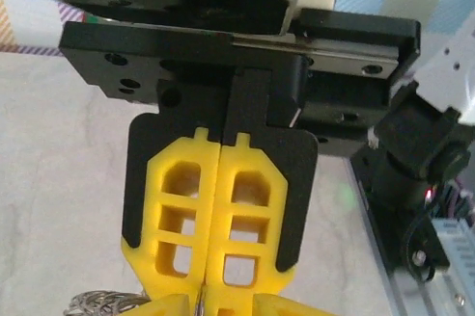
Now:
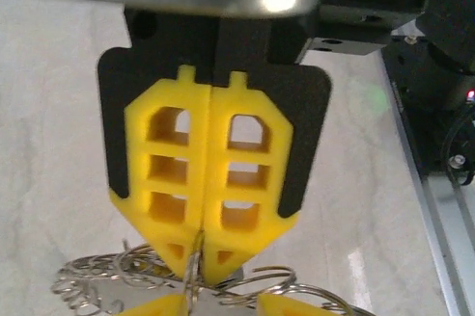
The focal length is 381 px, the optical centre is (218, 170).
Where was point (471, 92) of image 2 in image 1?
[429, 192]
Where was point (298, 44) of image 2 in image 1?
moved
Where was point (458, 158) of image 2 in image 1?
[419, 255]
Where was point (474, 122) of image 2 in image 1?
[432, 221]
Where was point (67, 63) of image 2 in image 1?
[60, 152]
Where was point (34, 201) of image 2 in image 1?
[15, 288]
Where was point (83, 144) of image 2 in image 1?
[69, 232]
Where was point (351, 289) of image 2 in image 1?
out of view
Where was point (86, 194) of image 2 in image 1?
[68, 281]
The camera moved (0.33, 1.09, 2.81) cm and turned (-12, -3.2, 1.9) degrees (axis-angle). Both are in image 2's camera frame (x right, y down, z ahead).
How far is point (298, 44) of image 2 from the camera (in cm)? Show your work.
In image 1: it moved, so can't triangulate
Depth ≈ 7.8 cm
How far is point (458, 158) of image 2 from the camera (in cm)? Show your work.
In image 1: (419, 255)
Lens distortion: small
Corrected for the turn = (419, 255) rotated by (12, 3.2, -1.9) degrees = (444, 168)
Parallax in x = 444 − 458 = -14 px
Pixels from centre = 444 − 218 = 226 px
Depth = (focal length × move right − pixels from centre × move ahead) / parallax = (381 × 0.33 − 226 × 2.81) / (-14) = (125.73 − 635.06) / (-14) = -509.33 / (-14) = 36.4 cm
